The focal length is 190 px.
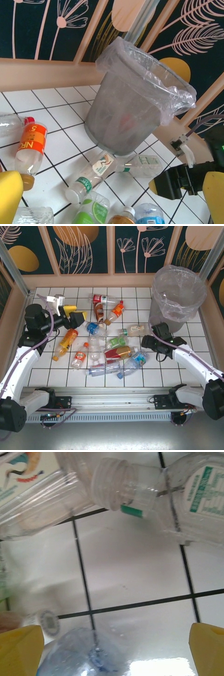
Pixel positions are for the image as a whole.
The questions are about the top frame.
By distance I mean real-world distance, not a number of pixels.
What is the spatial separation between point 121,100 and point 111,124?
3.29 inches

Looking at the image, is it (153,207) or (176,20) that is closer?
(153,207)

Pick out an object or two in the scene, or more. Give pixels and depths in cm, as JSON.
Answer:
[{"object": "bin", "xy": [125, 117], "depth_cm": 52.2}]

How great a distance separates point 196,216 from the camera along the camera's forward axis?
1.884ft

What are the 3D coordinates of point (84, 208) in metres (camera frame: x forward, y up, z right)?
(0.366, -0.194, -0.055)

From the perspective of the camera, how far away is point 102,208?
1.245 ft

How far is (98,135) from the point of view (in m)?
0.585

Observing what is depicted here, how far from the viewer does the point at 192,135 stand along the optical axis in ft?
2.613

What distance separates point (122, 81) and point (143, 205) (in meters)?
0.309

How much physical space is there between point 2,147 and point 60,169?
14.9 centimetres

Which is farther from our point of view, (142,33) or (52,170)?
(142,33)

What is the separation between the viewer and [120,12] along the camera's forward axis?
0.721 m

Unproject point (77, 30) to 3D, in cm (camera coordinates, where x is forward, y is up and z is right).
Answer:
(63.1, 27.9, -11.9)

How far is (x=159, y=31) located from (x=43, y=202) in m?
0.772

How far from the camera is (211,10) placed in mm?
683

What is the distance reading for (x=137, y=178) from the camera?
1.885 feet

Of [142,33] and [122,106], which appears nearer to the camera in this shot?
[122,106]

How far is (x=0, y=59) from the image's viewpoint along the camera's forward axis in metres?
0.507
